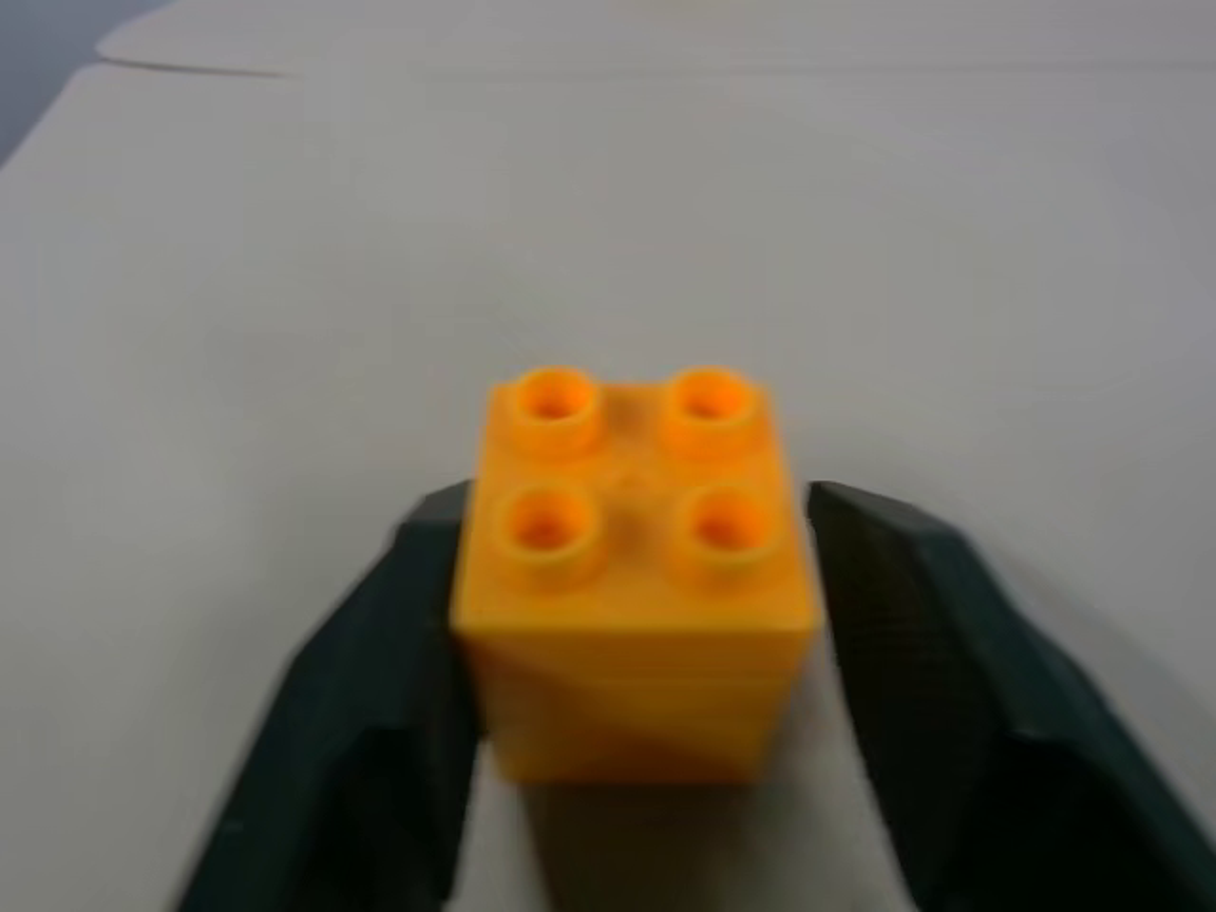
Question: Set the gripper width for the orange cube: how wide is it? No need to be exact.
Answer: Around 34 mm

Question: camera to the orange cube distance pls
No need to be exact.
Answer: Around 68 mm

